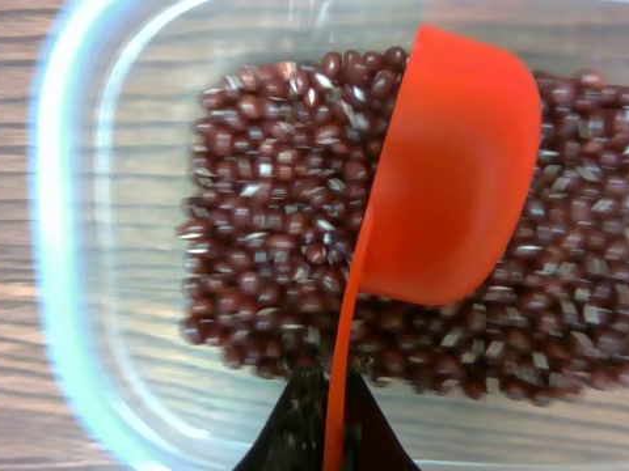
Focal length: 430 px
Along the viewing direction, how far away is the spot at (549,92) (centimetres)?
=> 11.3 cm, roughly.
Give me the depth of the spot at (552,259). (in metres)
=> Around 0.114 m.
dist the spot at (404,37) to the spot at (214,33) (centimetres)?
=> Roughly 6.4 cm in a straight line.
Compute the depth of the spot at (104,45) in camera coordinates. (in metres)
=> About 0.149 m.
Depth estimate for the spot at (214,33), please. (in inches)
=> That's 5.7 in.
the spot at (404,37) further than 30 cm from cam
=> No
